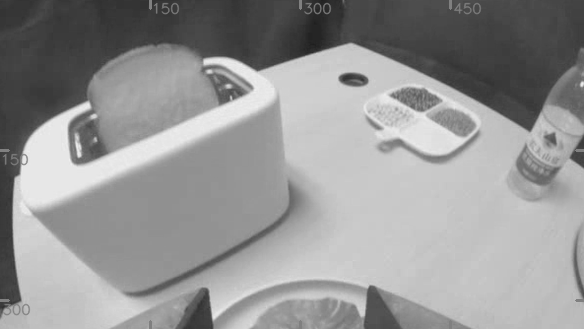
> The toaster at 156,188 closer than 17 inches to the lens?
Yep
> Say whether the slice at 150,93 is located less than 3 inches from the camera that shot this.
Nope
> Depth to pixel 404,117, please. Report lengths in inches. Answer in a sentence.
It's about 17.2 inches away.
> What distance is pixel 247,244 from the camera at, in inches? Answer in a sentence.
Pixel 247,244 sits about 12.2 inches away.
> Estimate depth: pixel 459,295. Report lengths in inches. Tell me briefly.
About 10.0 inches.
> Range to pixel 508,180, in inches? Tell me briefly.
13.9 inches, roughly.
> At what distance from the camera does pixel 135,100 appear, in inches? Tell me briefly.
Somewhere near 7.6 inches.
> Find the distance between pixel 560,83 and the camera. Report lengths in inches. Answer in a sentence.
Its depth is about 9.4 inches.
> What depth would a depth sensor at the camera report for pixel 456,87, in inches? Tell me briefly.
Somewhere near 24.6 inches.
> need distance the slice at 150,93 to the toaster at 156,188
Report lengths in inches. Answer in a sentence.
It comes to 2.9 inches.
